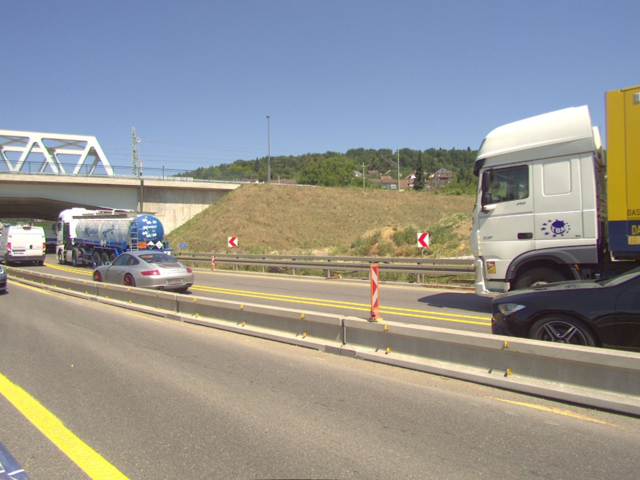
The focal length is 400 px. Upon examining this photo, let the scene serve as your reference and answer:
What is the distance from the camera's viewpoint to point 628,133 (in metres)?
7.00

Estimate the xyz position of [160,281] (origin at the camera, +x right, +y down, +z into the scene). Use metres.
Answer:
(-4.18, 1.06, 10.28)

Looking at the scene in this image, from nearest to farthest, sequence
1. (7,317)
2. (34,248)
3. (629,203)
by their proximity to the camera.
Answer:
(629,203), (7,317), (34,248)

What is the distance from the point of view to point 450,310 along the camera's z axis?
8947mm

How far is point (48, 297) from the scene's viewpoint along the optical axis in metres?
11.6

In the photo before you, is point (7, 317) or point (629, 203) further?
point (7, 317)

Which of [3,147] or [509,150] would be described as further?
[3,147]

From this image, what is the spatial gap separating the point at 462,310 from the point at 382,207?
38.5 metres

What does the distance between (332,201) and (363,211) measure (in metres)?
3.77

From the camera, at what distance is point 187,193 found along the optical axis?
44.4 meters

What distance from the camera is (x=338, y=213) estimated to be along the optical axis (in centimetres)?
4261

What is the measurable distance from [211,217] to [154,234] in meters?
20.1

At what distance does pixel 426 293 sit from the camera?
11895mm

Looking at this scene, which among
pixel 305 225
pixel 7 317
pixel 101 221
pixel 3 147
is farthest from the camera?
pixel 3 147

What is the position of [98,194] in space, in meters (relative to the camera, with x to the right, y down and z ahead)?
(-23.54, -4.73, 41.21)

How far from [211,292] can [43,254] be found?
1849 centimetres

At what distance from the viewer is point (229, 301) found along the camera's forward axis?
409 inches

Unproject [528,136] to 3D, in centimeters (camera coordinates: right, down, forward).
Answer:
(405, -197, 801)

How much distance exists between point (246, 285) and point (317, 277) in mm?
3698

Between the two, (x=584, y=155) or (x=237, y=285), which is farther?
(x=237, y=285)

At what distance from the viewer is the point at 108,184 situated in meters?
40.2

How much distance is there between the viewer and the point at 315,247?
35581 millimetres

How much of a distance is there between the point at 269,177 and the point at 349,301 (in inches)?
1507
